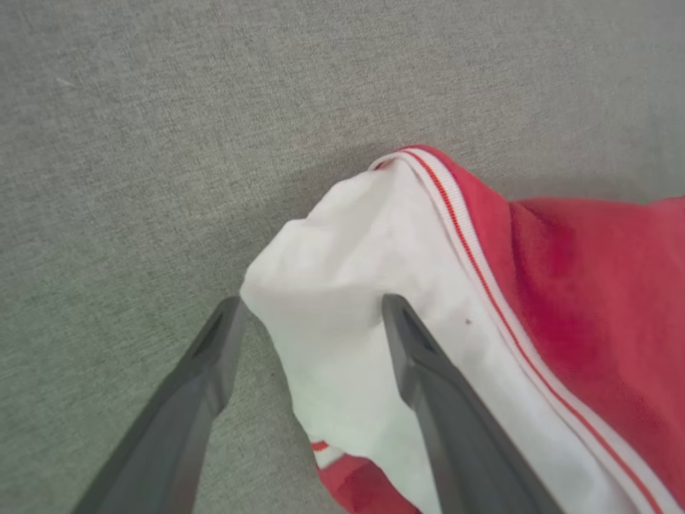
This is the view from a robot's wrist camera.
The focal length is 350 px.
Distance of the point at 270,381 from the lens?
Approximately 13.8 cm.
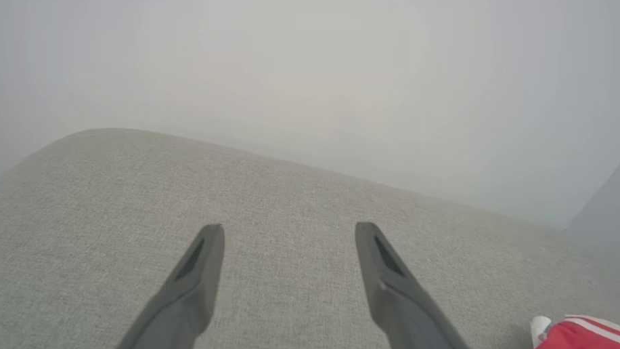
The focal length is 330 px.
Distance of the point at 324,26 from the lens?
Approximately 54.0 cm.
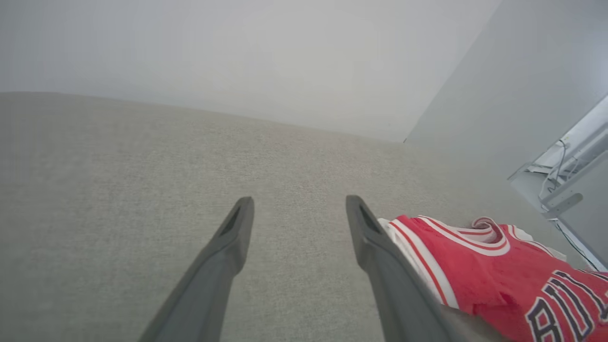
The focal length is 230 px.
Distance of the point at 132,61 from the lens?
Approximately 45.0 cm.
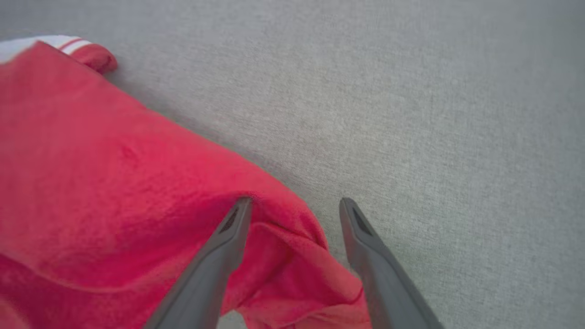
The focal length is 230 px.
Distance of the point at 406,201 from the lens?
Approximately 16.0 cm.
